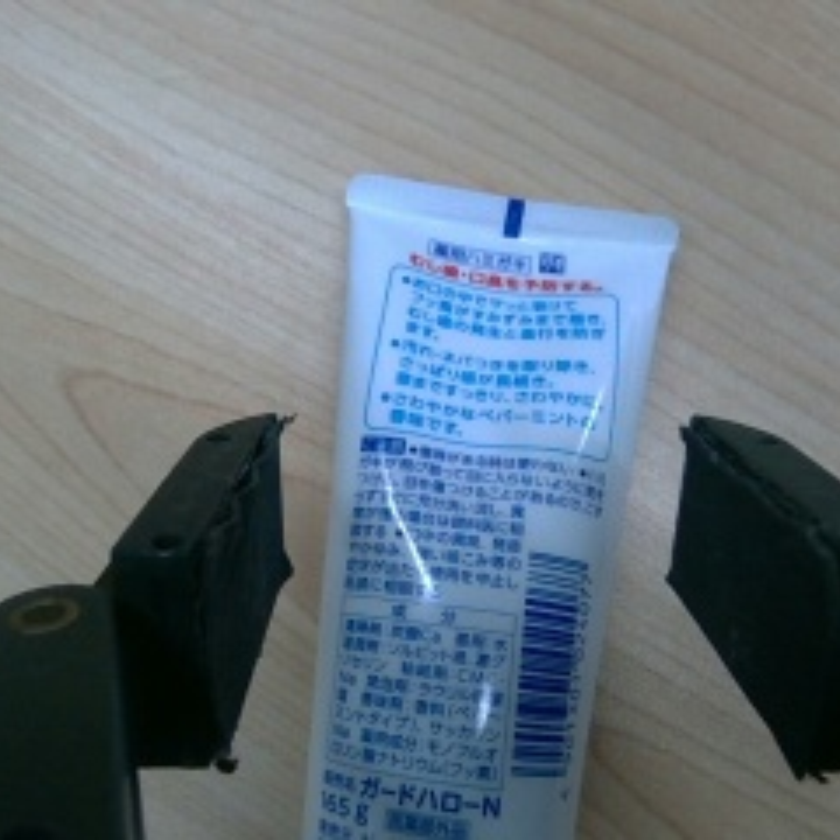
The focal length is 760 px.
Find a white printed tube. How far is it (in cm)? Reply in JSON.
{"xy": [505, 288], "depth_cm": 13.6}
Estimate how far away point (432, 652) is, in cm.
11.1
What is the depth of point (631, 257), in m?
0.137
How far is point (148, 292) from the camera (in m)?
0.145
